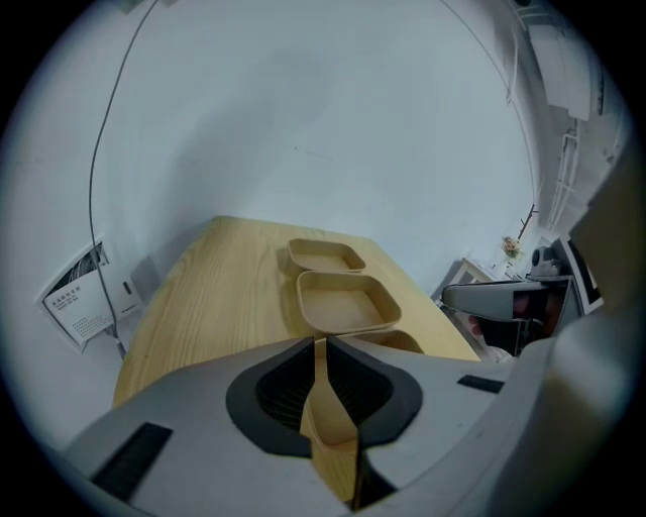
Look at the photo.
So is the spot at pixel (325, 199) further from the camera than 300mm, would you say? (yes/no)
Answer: Yes.
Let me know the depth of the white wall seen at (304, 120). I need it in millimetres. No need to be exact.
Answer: 343mm.
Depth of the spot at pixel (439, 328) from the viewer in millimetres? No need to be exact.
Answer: 282mm.
